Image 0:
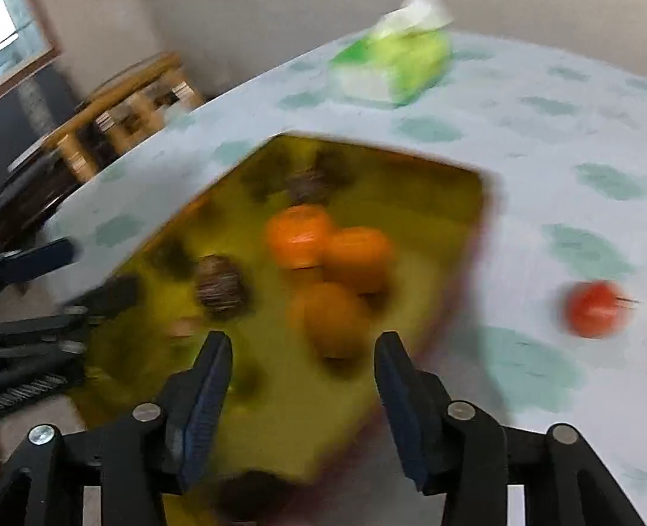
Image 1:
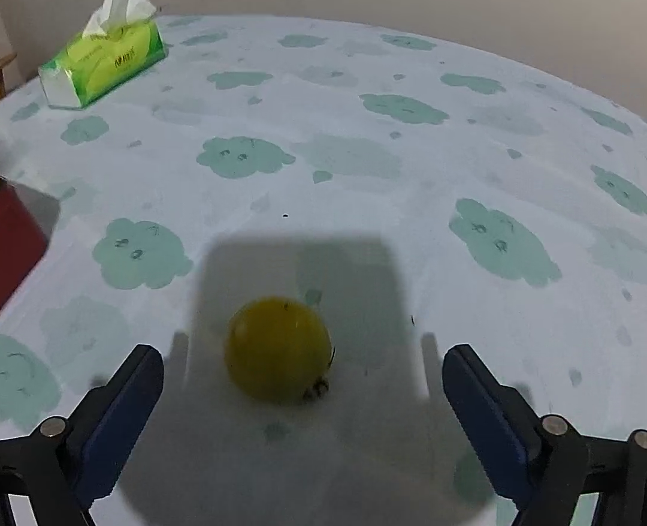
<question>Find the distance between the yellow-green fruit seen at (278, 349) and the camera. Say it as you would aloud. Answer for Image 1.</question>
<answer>eleven centimetres</answer>
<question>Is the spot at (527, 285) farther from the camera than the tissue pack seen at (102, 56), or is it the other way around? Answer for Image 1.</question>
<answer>the tissue pack seen at (102, 56)</answer>
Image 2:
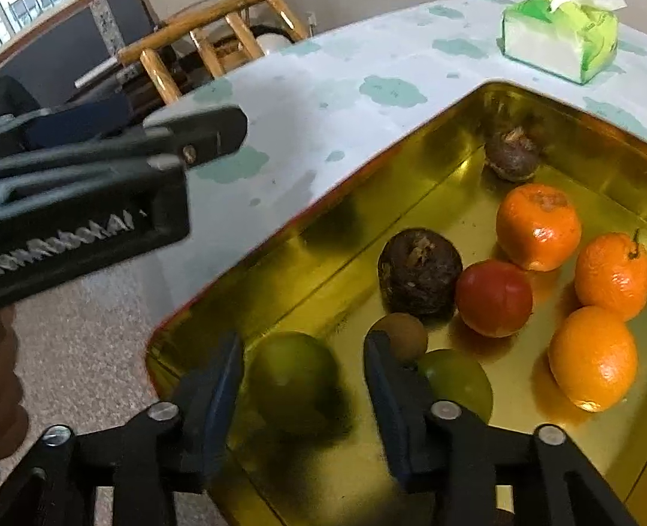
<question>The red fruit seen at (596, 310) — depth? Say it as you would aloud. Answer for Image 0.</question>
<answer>fifteen centimetres</answer>
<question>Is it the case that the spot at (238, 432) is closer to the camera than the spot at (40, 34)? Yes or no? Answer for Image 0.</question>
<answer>yes</answer>
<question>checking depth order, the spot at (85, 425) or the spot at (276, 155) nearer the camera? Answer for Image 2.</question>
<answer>the spot at (276, 155)</answer>
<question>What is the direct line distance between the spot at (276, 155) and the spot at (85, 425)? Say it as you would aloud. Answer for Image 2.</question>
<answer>one hundred two centimetres</answer>
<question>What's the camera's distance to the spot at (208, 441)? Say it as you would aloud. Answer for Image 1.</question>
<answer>twelve centimetres</answer>
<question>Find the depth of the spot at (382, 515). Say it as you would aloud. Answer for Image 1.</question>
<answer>ten centimetres</answer>
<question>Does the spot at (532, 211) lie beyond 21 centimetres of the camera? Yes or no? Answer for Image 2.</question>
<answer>no</answer>
